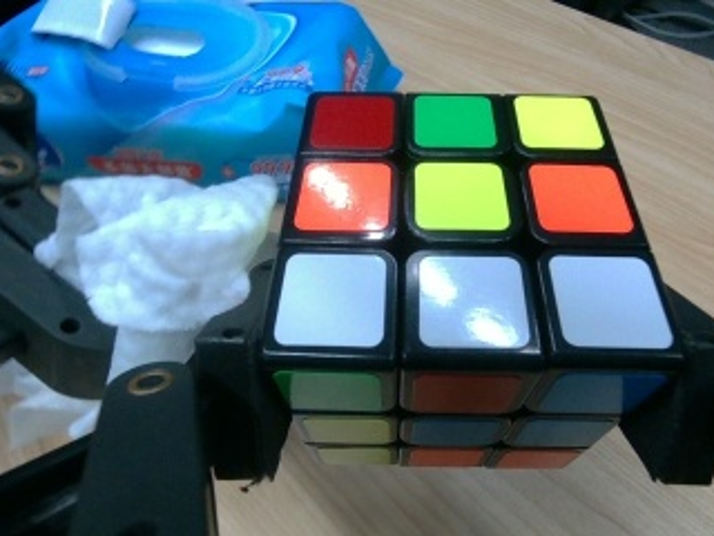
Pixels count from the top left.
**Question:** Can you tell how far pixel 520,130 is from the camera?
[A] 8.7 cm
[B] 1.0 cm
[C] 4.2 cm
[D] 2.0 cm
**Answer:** A

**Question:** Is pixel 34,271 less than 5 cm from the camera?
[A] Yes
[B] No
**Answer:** B

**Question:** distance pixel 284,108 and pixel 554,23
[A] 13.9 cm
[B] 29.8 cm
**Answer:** B

